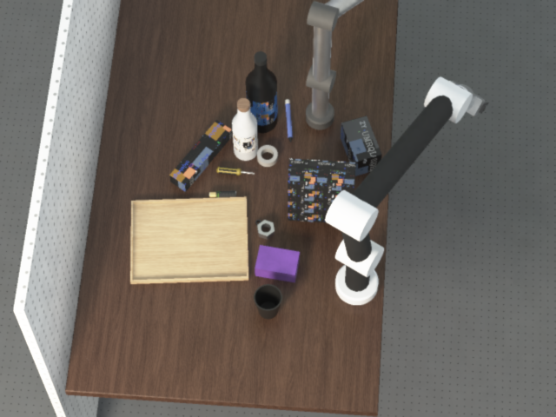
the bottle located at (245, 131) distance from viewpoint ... 3.77 m.
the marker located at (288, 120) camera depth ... 3.93 m.
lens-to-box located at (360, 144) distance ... 3.83 m.
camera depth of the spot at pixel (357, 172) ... 3.86 m.
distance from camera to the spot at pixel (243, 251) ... 3.79 m.
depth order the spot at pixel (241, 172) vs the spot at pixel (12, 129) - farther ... The spot at pixel (12, 129).
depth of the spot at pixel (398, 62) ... 4.77 m.
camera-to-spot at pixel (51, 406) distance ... 4.29 m.
